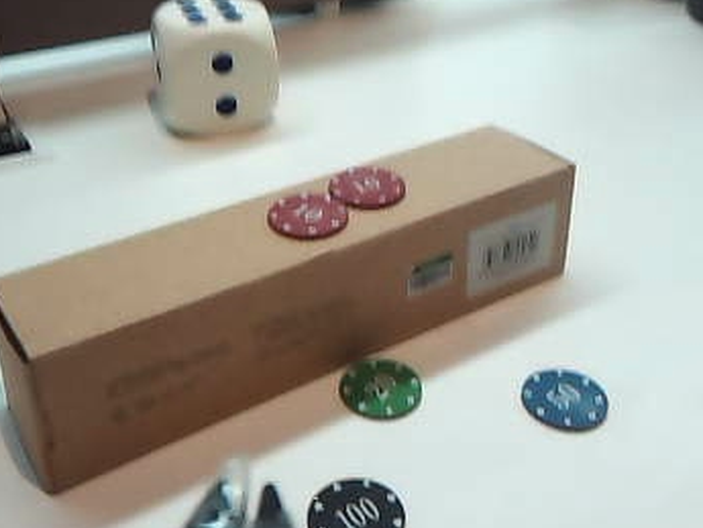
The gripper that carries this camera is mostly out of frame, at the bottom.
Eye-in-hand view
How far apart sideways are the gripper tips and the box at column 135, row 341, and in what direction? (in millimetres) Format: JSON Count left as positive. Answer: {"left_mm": 72}
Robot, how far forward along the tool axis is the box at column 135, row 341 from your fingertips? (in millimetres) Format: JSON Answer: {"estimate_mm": 223}
